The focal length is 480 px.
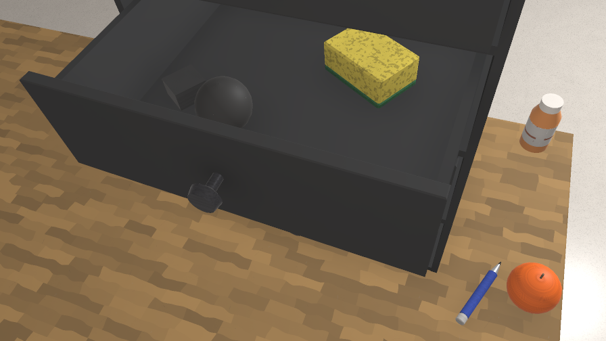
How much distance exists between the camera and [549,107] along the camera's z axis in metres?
0.700

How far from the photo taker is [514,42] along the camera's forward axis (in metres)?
1.844

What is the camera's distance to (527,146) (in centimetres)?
76.8

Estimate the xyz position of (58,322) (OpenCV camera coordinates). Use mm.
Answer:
(-333, 207, 660)

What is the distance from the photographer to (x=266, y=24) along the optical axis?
0.599m

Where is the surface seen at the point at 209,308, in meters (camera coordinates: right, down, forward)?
(-0.127, 0.187, 0.655)

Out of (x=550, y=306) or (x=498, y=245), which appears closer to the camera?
(x=550, y=306)

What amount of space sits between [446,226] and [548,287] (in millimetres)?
145

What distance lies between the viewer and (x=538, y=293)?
1.897ft

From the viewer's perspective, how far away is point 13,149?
2.836 feet

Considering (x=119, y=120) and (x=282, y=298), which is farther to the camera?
(x=282, y=298)

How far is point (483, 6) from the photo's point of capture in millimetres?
329

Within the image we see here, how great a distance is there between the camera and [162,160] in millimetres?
409

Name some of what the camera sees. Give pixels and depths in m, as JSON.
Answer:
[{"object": "marker", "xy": [477, 295], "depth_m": 0.625}, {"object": "sponge", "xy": [370, 65], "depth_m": 0.483}, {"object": "bottle", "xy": [542, 124], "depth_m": 0.721}]

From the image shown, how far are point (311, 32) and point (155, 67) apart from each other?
18.7cm

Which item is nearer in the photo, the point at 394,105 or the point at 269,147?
the point at 269,147

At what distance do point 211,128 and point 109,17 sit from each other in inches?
81.78

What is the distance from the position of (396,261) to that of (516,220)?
39.3 cm
